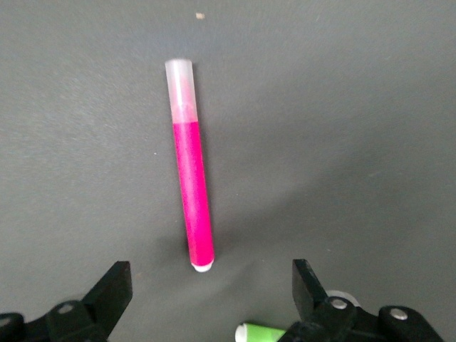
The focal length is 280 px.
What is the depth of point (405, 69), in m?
0.18
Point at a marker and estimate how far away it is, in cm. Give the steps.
Pixel: (192, 191)
Edges: (177, 59), (203, 271)
Apparent size = √((203 − 177)² + (271 − 59)²) = 214 px
Actual size ≈ 13.3 cm
Distance from the camera = focal length × actual size / apparent size = 280 × 13.3 / 214 = 17.4 cm
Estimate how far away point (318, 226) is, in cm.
19.4
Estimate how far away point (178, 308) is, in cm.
19.9
